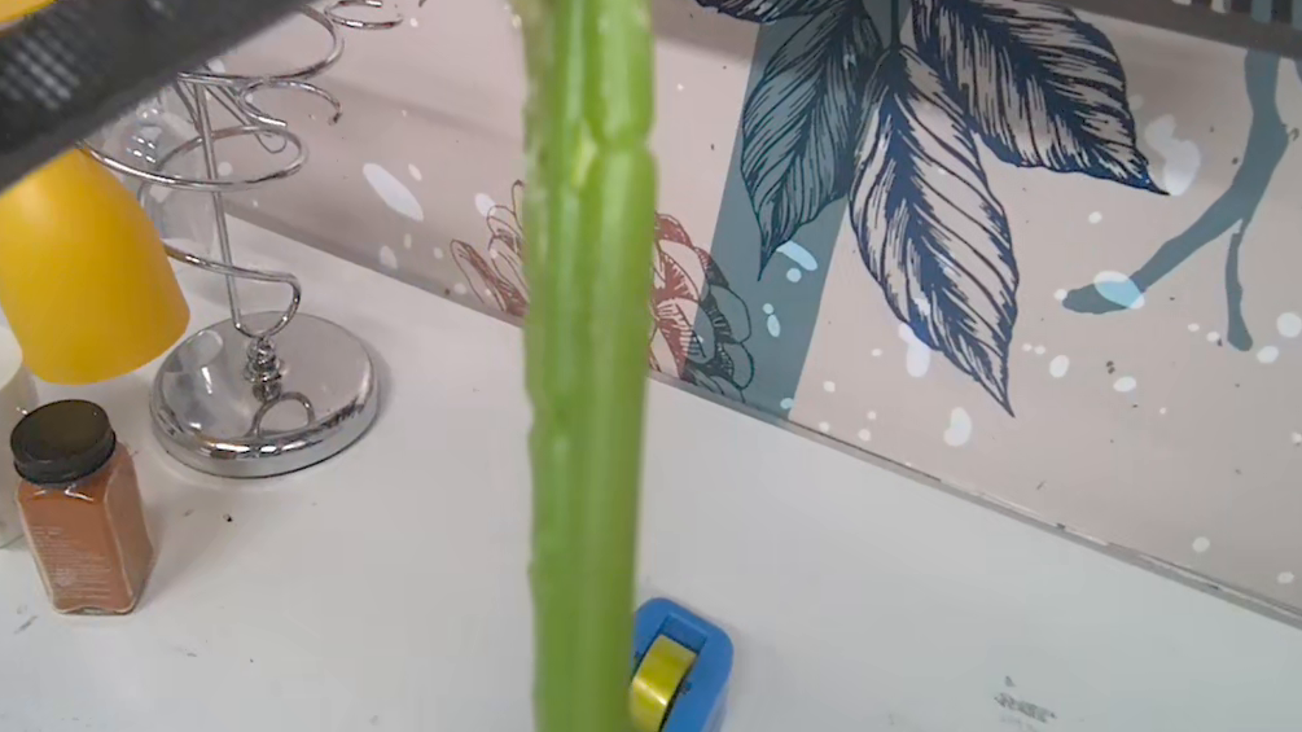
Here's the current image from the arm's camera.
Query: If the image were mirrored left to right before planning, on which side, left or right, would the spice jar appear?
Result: right
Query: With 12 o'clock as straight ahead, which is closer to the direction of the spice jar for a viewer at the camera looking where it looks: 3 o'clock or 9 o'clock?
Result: 9 o'clock
